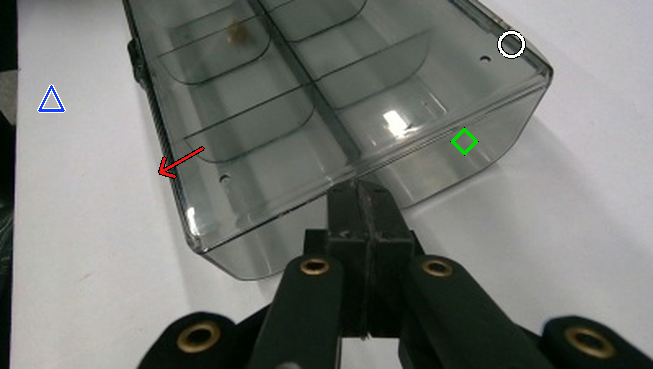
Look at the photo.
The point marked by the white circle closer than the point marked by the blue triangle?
Yes
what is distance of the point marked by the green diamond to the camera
0.12 m
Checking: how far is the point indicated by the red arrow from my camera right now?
0.17 m
